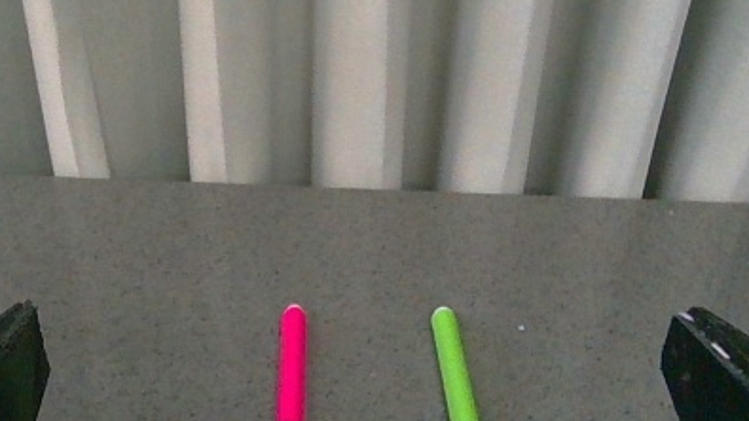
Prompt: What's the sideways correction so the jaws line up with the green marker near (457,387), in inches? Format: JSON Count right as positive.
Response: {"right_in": 3.7}

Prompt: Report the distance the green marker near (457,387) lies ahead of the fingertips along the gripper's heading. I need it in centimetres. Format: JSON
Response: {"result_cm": 23.1}

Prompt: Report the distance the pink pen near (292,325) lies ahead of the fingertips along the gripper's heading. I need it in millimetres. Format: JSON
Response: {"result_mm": 284}

